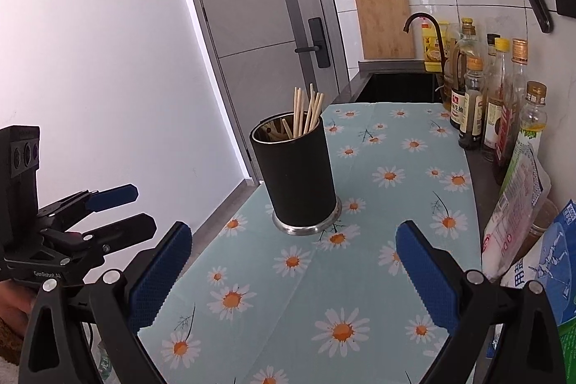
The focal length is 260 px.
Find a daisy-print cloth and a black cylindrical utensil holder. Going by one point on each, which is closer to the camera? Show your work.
Daisy-print cloth: at (275, 325), depth ~ 26.1 cm
Black cylindrical utensil holder: at (296, 168), depth ~ 33.8 cm
Comparison: 26.1 < 33.8
Answer: daisy-print cloth
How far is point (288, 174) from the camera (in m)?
0.342
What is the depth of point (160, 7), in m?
1.258
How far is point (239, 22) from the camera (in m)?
1.389
